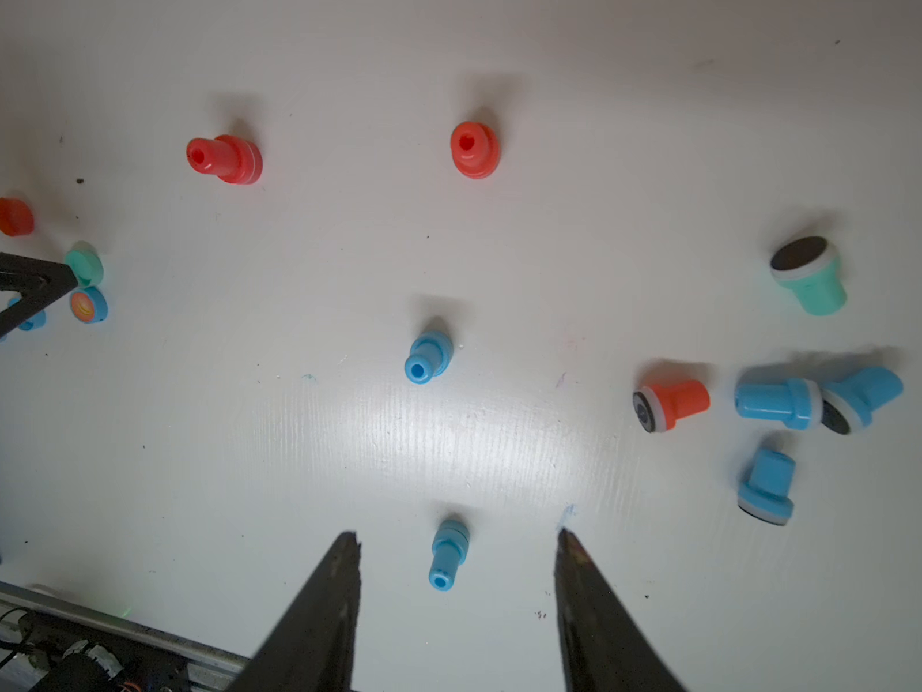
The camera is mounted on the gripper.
how much distance between gripper fingers and the small blue plastic stamp at x=430, y=352
Measure in centimeters. Answer in JSON.
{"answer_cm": 14.6}
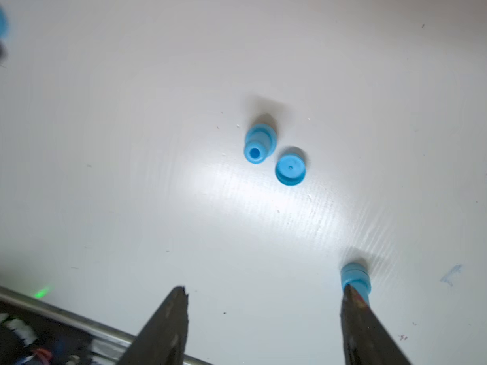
how much distance between gripper fingers and the small blue plastic stamp at x=261, y=135
Measure in centimeters. Answer in JSON.
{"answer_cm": 13.5}
